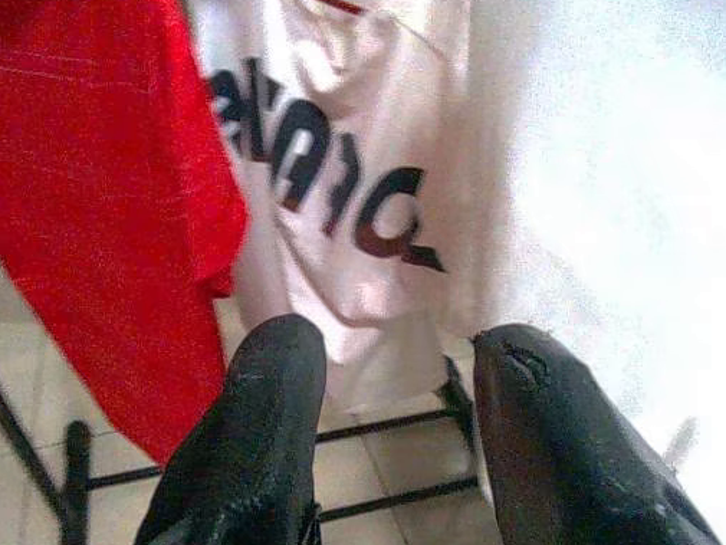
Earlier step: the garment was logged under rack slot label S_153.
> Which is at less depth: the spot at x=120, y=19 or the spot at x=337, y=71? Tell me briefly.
the spot at x=120, y=19
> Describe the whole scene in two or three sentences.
Two dark gripper fingers reach up from the bottom edge toward some hanging fabric. A bright red cloth is on the left, and a whitish cloth with bold black lettering hangs in the middle, beside a very bright white area on the right. Thin black bars and a light tiled floor are visible below.
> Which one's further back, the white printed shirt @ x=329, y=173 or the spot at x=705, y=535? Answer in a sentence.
The white printed shirt @ x=329, y=173 is farther.
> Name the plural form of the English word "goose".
The plural of "goose" is "geese".
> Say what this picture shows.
It shows a gripper's two dark fingers in front of red and white fabric, with black bars and a tiled floor below.
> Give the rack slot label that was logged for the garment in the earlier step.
The garment was logged under rack slot label S_153.
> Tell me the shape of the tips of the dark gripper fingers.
Blunt and rounded
